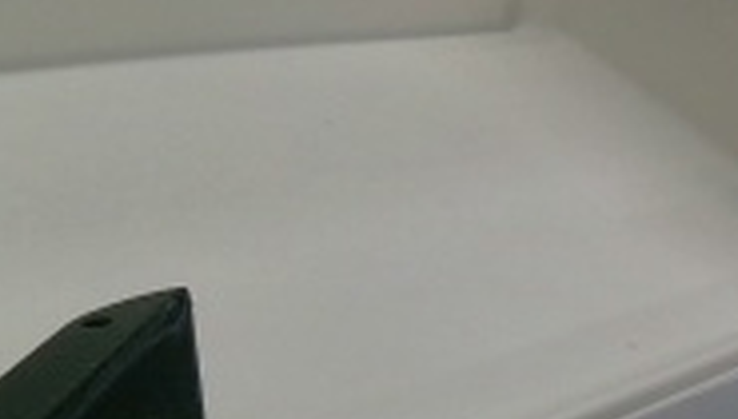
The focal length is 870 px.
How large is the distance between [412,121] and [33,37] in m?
0.113

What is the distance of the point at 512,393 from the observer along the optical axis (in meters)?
0.191

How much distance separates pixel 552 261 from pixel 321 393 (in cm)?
8.0

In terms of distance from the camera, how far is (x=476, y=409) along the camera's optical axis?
7.31 inches

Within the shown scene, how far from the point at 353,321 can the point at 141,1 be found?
135mm

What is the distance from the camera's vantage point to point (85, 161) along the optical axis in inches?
9.70

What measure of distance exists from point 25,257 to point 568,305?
0.429 feet

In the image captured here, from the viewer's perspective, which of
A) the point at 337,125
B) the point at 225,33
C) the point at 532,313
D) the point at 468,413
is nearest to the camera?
the point at 468,413

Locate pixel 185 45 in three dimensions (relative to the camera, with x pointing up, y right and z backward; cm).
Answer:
(5.1, -5.7, -29.7)

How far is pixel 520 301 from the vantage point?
0.217 meters

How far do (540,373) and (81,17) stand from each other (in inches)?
6.92

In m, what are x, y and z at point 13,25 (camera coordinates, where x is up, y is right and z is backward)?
(0.051, -0.100, -0.272)

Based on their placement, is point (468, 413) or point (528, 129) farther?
point (528, 129)

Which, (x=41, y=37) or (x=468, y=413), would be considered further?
(x=41, y=37)

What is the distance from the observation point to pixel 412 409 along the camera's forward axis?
0.184 m

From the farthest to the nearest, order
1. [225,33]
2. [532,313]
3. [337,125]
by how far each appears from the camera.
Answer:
[225,33] → [337,125] → [532,313]

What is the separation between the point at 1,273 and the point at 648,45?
22.2cm

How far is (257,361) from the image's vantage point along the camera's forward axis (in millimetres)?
193

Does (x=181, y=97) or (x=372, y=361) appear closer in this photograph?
(x=372, y=361)

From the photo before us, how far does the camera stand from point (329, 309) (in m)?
0.209

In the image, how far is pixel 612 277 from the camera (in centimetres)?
22.9

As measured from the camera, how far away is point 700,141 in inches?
11.52

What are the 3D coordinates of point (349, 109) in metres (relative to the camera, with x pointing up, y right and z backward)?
(0.031, -0.005, -0.284)
